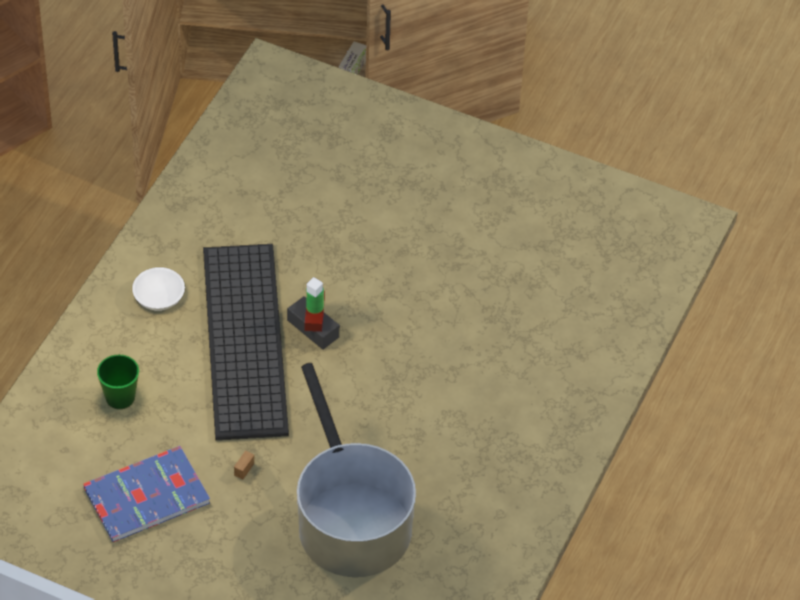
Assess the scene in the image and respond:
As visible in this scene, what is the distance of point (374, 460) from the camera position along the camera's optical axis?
482.1cm

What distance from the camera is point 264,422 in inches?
194.52

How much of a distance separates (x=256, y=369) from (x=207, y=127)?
602 millimetres

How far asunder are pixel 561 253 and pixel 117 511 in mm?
990

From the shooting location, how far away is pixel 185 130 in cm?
641.8

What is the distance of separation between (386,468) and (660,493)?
1.155 m

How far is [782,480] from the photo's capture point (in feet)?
19.199

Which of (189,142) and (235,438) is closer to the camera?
(235,438)

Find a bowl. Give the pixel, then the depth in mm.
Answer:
(158,288), 5139 mm

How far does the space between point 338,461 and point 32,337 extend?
55.33 inches

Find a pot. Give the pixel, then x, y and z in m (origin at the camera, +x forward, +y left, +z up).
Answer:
[353,501], at (4.856, 0.080, -0.348)

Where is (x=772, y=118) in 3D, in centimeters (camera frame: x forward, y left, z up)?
(648.9, -86.0, 41.9)

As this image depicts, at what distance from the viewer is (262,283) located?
5140 millimetres

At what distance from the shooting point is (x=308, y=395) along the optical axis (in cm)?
500.1

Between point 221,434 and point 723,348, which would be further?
point 723,348

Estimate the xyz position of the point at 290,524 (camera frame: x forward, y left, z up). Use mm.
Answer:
(4828, 188, -386)

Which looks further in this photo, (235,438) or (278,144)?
(278,144)

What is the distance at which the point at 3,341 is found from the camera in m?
6.026

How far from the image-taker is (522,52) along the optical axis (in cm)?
631.9
